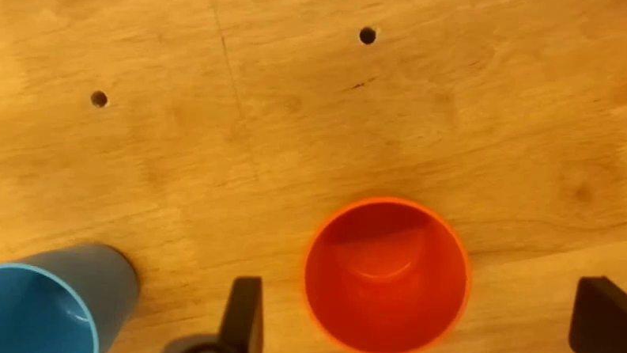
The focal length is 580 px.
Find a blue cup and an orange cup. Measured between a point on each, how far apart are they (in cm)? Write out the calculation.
Blue cup: pixel (22, 333), depth: about 33.8 cm
Orange cup: pixel (386, 282), depth: about 34.9 cm
Offset across the image: about 21.5 cm
Depth offset = 34.9 - 33.8 = 1.1 cm
Straight-line distance = sqrt(offset across the image^2 + depth offset^2) = sqrt(21.5^2 + 1.1^2) = 21.5 cm
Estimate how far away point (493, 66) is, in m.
0.319
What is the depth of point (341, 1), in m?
0.318
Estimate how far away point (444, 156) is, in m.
0.332
